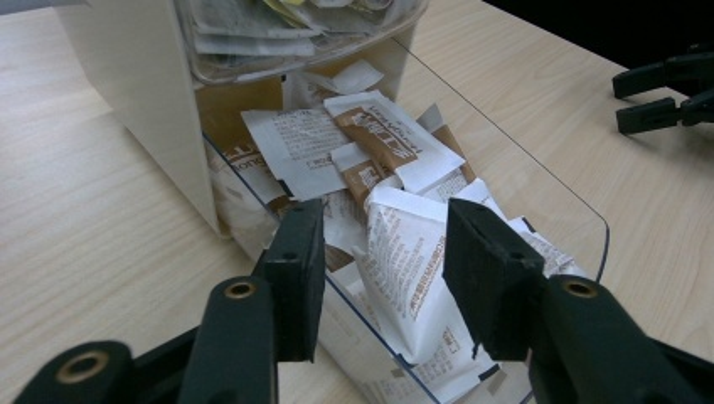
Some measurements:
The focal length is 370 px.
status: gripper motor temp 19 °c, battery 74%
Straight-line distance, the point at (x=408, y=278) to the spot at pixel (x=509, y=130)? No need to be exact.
23 centimetres.
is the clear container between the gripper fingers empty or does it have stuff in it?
it's got packets in it
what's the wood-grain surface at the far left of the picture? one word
table
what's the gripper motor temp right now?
19 °c
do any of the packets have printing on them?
yes, several do
